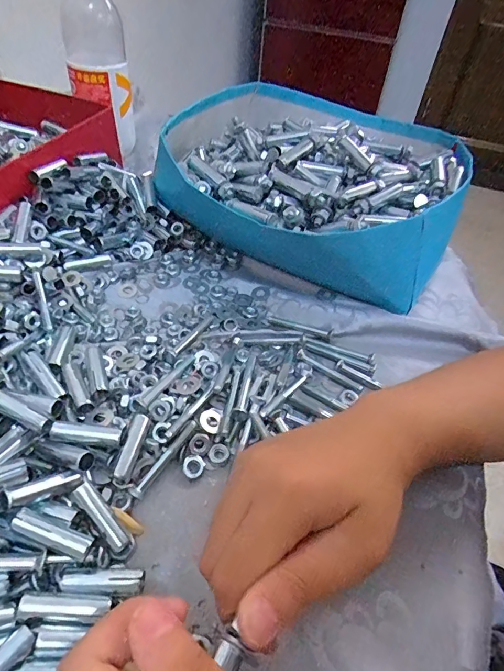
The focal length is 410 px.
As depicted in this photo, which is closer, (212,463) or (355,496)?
(355,496)

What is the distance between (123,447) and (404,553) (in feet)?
0.564

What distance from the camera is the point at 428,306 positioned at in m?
0.383

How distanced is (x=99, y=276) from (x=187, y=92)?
4.962 ft

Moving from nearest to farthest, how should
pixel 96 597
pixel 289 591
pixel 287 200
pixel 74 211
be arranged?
pixel 289 591 → pixel 96 597 → pixel 287 200 → pixel 74 211

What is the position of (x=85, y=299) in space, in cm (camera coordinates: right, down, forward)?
(-13.6, -2.9, 33.9)

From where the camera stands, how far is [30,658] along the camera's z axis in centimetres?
17.5

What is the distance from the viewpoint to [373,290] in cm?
35.1

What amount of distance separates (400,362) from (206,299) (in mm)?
171

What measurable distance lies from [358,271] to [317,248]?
39mm

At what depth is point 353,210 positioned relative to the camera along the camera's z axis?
33.6cm

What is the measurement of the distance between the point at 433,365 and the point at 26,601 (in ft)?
1.017

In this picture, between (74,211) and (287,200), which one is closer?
(287,200)

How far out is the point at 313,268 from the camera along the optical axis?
0.364 m

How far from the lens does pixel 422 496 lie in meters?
0.256

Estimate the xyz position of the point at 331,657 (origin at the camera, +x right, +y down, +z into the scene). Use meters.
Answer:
(0.038, 0.154, 0.198)

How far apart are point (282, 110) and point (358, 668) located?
533 millimetres

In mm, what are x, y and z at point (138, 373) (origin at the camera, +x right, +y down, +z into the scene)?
(-79, 27, 289)

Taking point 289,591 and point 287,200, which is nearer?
point 289,591

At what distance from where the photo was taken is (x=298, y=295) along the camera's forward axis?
0.368m

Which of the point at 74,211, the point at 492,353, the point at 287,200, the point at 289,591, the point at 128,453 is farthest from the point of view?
the point at 74,211

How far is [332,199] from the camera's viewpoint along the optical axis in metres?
0.331

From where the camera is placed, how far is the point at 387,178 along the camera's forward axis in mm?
381
